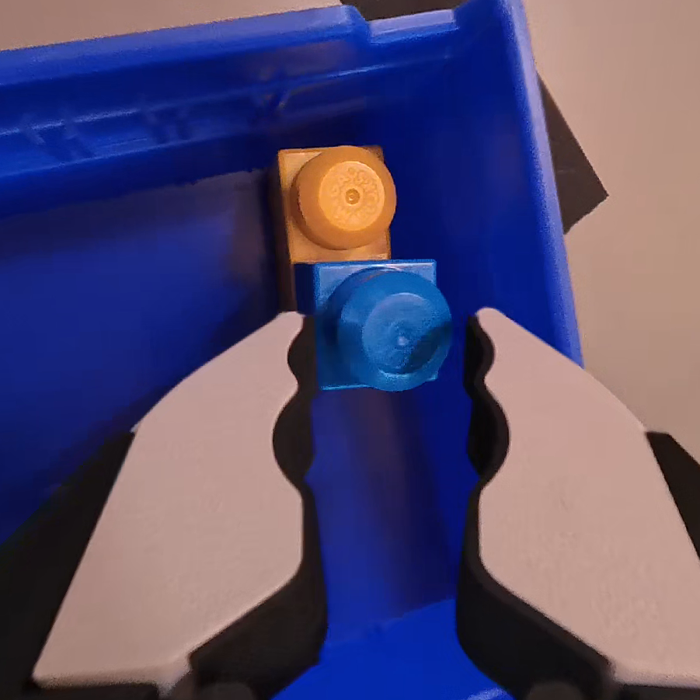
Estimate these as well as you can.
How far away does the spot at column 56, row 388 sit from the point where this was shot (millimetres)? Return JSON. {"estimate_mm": 214}
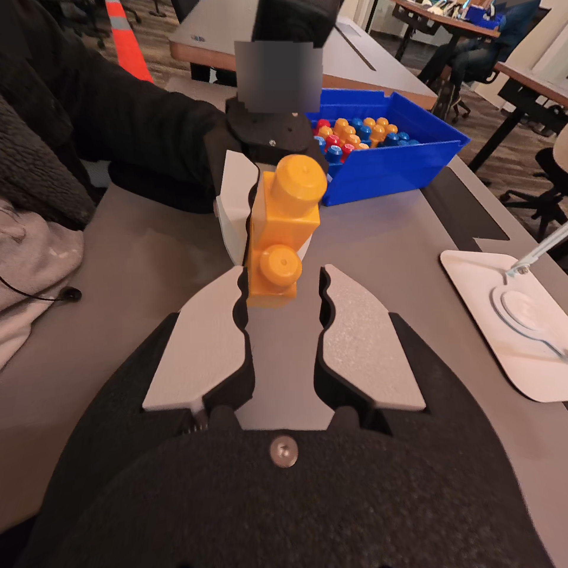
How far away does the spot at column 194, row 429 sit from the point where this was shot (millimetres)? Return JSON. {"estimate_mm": 65}
